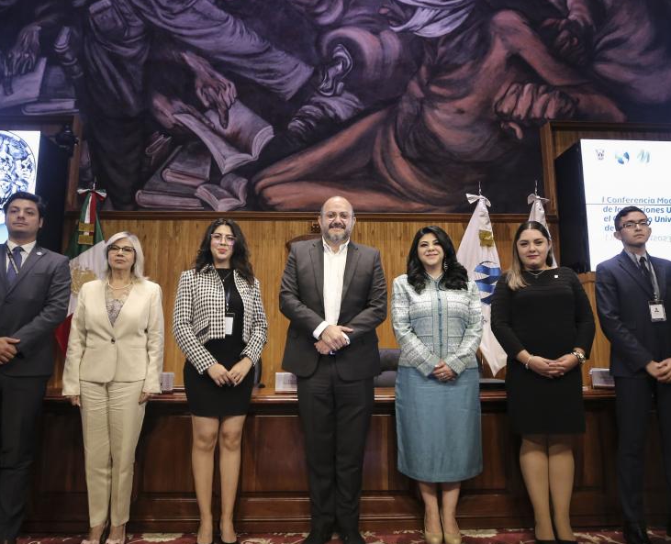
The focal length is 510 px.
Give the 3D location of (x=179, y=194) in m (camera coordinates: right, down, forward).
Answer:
(-1.49, -0.75, 4.78)

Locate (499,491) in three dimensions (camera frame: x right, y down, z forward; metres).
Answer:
(0.89, 1.19, 2.79)

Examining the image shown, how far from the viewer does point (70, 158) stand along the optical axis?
4.78m

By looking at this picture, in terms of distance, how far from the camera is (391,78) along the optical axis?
4964 millimetres

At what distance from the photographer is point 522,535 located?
267 centimetres

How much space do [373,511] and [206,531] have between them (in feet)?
2.90

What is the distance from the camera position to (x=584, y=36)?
202 inches

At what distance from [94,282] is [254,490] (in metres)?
1.38

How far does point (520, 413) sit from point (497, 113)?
3.44 m

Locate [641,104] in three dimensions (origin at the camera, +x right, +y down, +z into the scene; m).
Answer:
(3.05, -1.68, 5.11)

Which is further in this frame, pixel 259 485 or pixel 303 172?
pixel 303 172

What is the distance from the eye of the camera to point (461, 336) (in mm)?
2596

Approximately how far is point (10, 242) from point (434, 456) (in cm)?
237

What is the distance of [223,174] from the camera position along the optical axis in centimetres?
481

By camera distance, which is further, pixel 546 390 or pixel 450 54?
pixel 450 54

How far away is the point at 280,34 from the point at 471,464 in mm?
4251

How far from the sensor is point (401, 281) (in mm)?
2711

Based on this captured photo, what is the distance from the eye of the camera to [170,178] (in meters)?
4.78

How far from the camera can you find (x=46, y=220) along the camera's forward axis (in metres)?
4.37

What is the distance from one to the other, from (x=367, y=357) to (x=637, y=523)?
1548 mm

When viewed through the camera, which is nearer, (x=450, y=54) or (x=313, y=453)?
(x=313, y=453)
